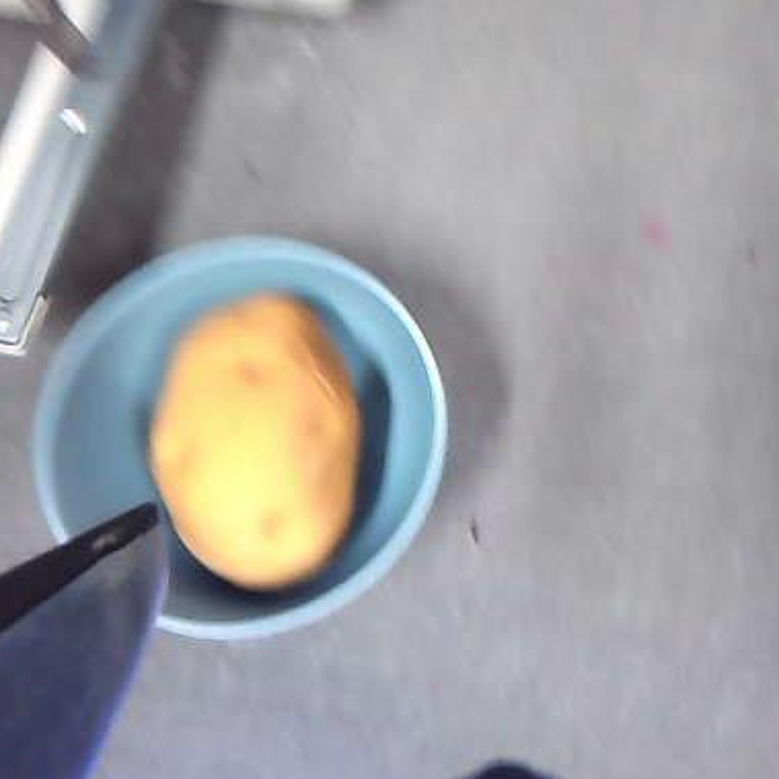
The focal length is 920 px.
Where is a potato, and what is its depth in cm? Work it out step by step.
Position in the image: (257, 414)
Edges: (214, 313), (302, 578)
Span in pixels = √((302 - 214)² + (578 - 313)²) = 279 px
True span ≈ 9.0 cm
Depth = focal length · true span / span in pixels = 920 · 9.0 / 279 = 29.7 cm
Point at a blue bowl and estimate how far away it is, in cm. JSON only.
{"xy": [107, 373], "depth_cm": 30.0}
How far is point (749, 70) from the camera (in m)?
0.379
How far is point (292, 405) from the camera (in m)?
0.285
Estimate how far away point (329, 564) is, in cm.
29.9
